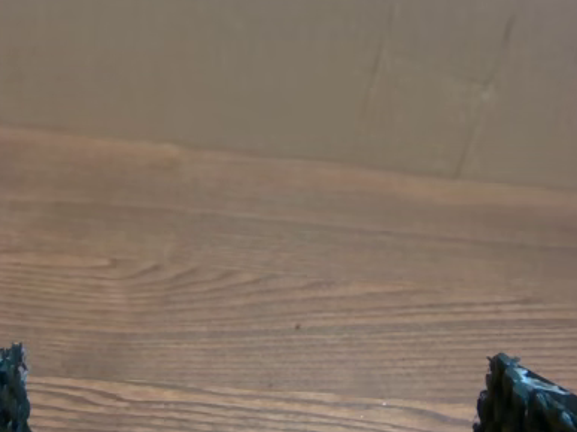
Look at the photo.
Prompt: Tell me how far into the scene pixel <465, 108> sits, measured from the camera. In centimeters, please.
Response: 62.2 centimeters

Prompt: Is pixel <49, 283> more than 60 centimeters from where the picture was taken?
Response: No

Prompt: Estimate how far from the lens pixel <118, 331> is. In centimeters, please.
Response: 32.2 centimeters

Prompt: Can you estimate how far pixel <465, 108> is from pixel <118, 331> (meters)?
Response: 0.500 meters

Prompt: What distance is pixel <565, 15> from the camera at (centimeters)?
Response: 57.7 centimeters

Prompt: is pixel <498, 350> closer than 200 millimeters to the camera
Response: No

